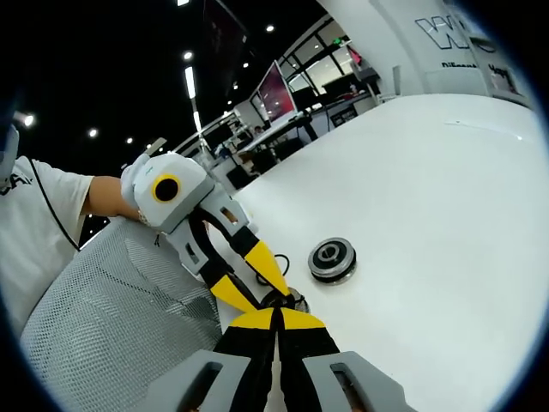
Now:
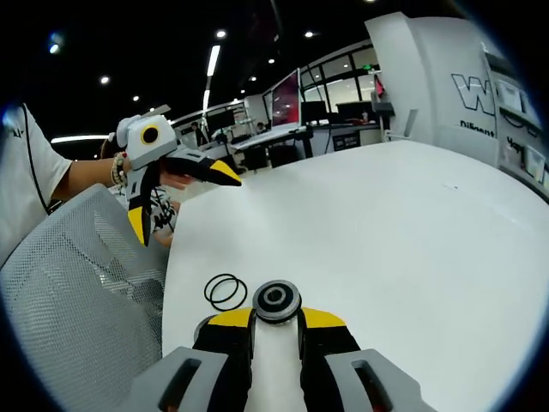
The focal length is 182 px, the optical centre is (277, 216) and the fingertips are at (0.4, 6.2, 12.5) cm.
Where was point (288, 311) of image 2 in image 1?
[345, 265]
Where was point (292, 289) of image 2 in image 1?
[345, 244]
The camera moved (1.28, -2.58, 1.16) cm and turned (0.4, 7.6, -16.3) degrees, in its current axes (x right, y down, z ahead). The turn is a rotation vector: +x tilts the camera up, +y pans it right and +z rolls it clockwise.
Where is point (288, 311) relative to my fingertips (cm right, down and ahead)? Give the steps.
In image 1: (345, 265)
Lens distortion: too large to triangulate
Estimated depth ≈ 13.2 cm
Right of the camera ≈ 0.9 cm
Down from the camera ≈ 7.7 cm
From the fingertips = (right, down, depth) − fingertips = (0.9, 7.7, 13.2) − (0.4, 6.2, 12.5) = (0.5, 1.5, 0.7) cm
Between the fingers? maybe
